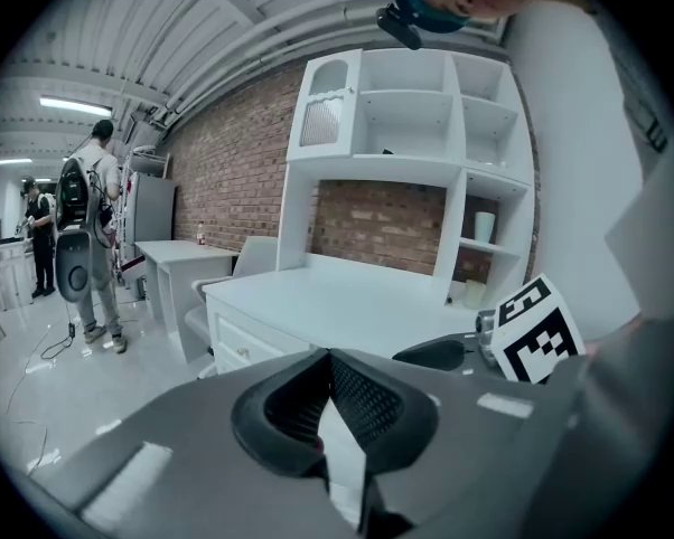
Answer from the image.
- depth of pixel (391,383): 6.4 cm.
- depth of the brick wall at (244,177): 118.3 cm.
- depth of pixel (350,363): 8.4 cm.
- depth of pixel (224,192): 129.0 cm.
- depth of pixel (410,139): 70.0 cm.
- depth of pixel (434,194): 76.8 cm.
